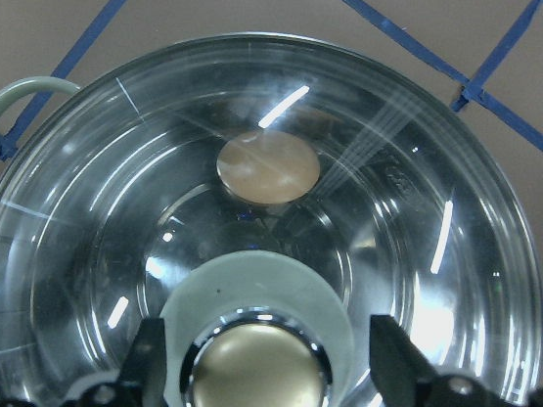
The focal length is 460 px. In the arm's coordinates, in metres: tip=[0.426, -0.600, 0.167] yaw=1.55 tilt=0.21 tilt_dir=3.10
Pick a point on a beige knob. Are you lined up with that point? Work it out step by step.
Beige knob: at (256, 365)
Going straight down, the gripper lands at: (265, 336)
Error right in the image ~ -0.004 m
Error up in the image ~ -0.002 m
Image right, in the arm's axes = (cos(yaw), sin(yaw)) = (cos(1.55), sin(1.55)) = (0.021, 1.000)
Image up, in the arm's axes = (-sin(yaw), cos(yaw)) = (-1.000, 0.021)
Move = error right * image right + error up * image up = -0.004 * (0.021, 1.000) + (-0.002) * (-1.000, 0.021) = (0.002, -0.004) m
Target = tip + move = (0.426, -0.600) + (0.002, -0.004) = (0.428, -0.604) m
Length of the move = sqrt(0.002**2 + (-0.004)**2) = 0.004 m
Lined up (within 0.02 m)? 0.004 < 0.02, so yes
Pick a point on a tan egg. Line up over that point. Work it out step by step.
Tan egg: at (267, 166)
Going straight down, the gripper lands at: (265, 336)
Error right in the image ~ 0.010 m
Error up in the image ~ 0.069 m
Image right, in the arm's axes = (cos(yaw), sin(yaw)) = (cos(1.55), sin(1.55)) = (0.021, 1.000)
Image up, in the arm's axes = (-sin(yaw), cos(yaw)) = (-1.000, 0.021)
Move = error right * image right + error up * image up = 0.010 * (0.021, 1.000) + 0.069 * (-1.000, 0.021) = (-0.069, 0.011) m
Target = tip + move = (0.426, -0.600) + (-0.069, 0.011) = (0.357, -0.589) m
Length of the move = sqrt((-0.069)**2 + 0.011**2) = 0.070 m
Lined up before the move (within 0.02 m)? 0.070 >= 0.02, so no
